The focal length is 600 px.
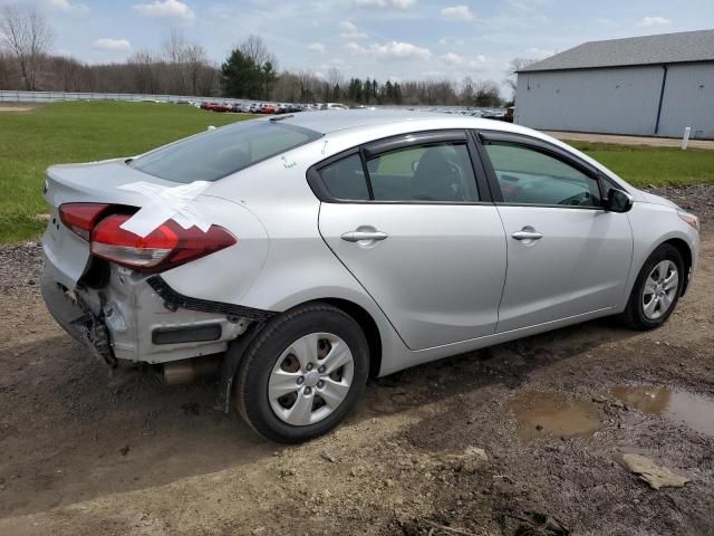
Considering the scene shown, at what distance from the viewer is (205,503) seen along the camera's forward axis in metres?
2.69

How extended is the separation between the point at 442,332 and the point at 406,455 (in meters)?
0.76

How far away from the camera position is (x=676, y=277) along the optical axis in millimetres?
4816

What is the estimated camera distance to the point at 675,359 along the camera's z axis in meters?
4.36

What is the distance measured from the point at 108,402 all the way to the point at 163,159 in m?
1.48

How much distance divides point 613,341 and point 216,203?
11.0ft

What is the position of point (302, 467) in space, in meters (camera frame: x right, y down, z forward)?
(-0.27, 0.99, 2.96)

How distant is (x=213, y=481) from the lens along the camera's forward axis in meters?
2.85

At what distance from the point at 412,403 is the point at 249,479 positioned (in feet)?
3.78

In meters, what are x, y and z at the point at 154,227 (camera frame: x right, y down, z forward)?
(-0.87, -0.18, 2.58)

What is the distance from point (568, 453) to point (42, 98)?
9087 cm

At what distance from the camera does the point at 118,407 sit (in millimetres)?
3490

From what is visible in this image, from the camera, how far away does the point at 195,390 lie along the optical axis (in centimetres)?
369

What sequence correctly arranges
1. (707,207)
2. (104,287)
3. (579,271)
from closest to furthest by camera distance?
1. (104,287)
2. (579,271)
3. (707,207)

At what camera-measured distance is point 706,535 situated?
2527 mm

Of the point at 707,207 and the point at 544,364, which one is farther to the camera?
the point at 707,207

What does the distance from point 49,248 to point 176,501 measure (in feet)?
5.22

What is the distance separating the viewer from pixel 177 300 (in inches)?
103

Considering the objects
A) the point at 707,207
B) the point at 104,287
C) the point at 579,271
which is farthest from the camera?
the point at 707,207

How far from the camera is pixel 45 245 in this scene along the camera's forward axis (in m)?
3.43

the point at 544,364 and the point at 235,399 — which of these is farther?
the point at 544,364

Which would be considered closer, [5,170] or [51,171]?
[51,171]

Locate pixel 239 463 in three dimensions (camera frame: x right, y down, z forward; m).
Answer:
(-0.59, 0.98, 2.99)
